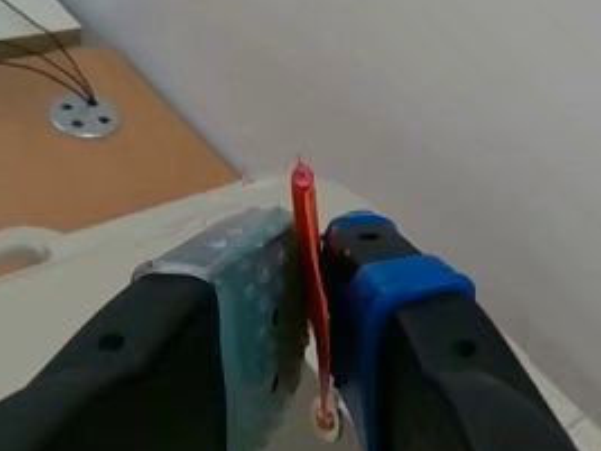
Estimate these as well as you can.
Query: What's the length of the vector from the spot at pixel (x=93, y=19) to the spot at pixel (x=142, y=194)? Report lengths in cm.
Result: 29.4
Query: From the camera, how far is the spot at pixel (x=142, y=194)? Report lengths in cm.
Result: 91.9
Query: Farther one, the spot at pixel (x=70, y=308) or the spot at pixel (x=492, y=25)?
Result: spot at pixel (x=492, y=25)
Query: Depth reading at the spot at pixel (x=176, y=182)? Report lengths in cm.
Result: 94.2
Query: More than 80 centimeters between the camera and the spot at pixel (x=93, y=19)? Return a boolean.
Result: True
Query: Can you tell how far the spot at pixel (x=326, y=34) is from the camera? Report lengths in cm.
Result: 80.4
